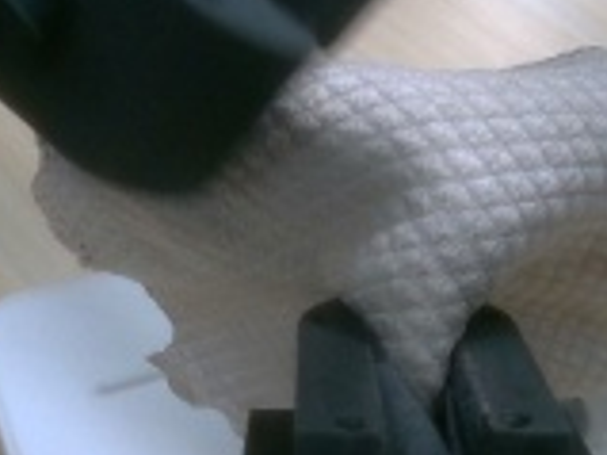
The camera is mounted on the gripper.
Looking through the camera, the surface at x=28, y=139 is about 27.7 centimeters away.
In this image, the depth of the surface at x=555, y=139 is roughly 9.4 centimeters.
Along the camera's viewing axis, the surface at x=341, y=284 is 9.2 centimeters out.
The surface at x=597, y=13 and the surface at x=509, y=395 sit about 38.7 centimeters from each other.
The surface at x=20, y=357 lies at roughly 19.5 centimeters from the camera.
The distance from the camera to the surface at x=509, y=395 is 7.9 centimeters.
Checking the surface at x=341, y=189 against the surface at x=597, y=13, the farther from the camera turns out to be the surface at x=597, y=13.
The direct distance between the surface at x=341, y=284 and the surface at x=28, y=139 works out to 21.0 centimeters.
